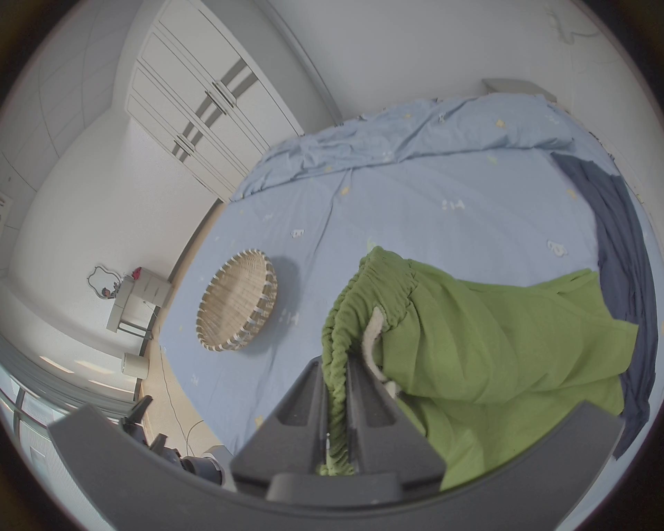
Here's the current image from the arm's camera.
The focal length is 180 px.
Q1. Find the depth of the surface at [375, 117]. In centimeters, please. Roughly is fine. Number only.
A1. 59

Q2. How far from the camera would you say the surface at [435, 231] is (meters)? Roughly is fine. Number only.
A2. 0.32

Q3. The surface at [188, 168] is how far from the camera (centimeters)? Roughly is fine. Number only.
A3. 152

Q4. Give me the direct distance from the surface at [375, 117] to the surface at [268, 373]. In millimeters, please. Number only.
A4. 927

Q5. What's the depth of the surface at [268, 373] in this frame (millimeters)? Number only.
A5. 328

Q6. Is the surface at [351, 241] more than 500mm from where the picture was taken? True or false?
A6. false

